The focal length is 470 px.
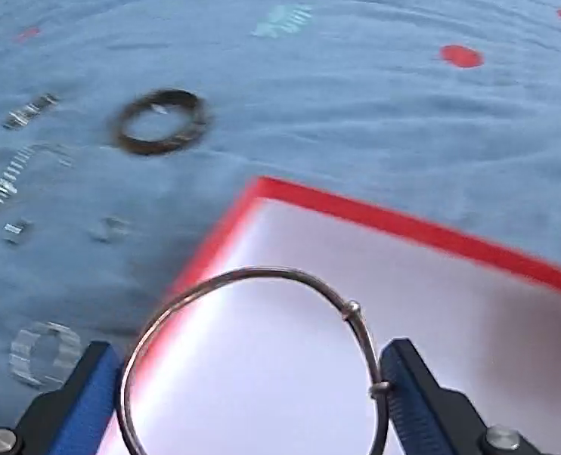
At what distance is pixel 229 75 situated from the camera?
0.406 metres

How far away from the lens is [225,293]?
0.827 feet

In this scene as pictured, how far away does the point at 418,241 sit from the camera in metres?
0.240

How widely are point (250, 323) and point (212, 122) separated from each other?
181mm

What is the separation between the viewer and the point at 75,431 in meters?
0.081

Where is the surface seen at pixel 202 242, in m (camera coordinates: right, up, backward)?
(-0.046, -0.009, -0.272)

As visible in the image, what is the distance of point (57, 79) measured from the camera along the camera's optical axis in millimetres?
426

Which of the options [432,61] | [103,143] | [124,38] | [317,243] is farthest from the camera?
[124,38]

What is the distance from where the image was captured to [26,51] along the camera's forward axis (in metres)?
0.490

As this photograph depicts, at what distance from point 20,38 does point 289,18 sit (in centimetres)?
36.8

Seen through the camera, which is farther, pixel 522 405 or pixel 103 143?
pixel 103 143

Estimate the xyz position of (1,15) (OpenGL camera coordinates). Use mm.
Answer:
(-462, 358, -618)

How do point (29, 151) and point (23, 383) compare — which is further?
point (29, 151)

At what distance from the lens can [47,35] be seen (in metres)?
0.517

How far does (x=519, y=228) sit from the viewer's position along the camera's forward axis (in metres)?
0.272

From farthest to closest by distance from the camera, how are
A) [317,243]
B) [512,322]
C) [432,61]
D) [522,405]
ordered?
[432,61] → [317,243] → [512,322] → [522,405]

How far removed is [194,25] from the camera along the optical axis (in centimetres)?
49.2

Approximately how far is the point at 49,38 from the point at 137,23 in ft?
0.404

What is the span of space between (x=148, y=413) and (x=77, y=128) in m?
0.261

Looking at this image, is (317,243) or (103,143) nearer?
(317,243)

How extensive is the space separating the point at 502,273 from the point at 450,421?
17.1 centimetres

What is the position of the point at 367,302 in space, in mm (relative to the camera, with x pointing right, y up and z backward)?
(48, -41, -247)

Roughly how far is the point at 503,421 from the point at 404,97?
0.891 feet
